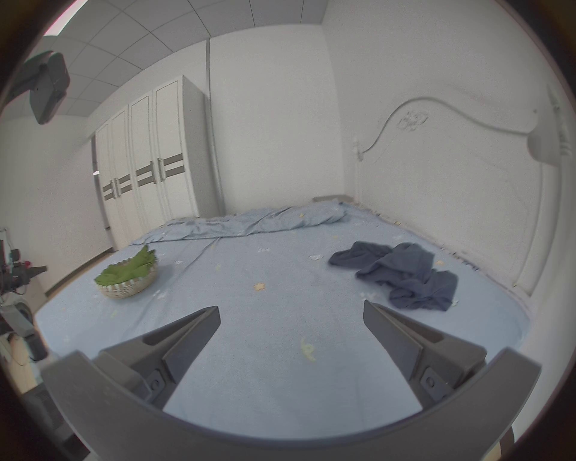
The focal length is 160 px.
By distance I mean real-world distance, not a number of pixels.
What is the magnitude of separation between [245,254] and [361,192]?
110.9 centimetres

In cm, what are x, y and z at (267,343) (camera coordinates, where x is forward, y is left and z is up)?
(26.2, 3.9, -22.0)

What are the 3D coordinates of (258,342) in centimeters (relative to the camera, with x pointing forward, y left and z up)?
(26.5, 5.8, -22.0)

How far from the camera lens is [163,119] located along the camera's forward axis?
107.2 cm

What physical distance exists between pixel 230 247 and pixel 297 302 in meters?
0.485

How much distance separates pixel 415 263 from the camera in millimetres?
300

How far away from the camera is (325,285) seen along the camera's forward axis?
1.349 feet

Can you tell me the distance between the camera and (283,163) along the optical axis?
5.759 ft

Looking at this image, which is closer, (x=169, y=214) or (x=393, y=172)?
(x=393, y=172)

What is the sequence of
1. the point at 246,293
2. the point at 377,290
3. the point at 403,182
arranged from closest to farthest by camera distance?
the point at 377,290
the point at 246,293
the point at 403,182

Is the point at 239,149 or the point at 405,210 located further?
the point at 239,149

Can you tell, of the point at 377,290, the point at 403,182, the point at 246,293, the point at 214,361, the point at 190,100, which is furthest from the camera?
the point at 190,100

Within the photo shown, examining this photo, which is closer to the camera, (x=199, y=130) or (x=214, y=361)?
(x=214, y=361)

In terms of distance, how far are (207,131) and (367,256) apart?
209.1 cm

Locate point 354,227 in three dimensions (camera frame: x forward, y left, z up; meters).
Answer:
(0.795, -0.361, 0.016)

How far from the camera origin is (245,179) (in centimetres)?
180.9

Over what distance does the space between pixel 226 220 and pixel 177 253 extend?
0.432m

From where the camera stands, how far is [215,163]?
5.610ft

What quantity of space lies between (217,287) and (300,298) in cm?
25.7

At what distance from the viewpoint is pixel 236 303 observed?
374 millimetres

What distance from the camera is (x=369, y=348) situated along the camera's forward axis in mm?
220

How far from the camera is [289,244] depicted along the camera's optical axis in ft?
2.284

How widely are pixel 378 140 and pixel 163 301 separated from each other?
1.370m
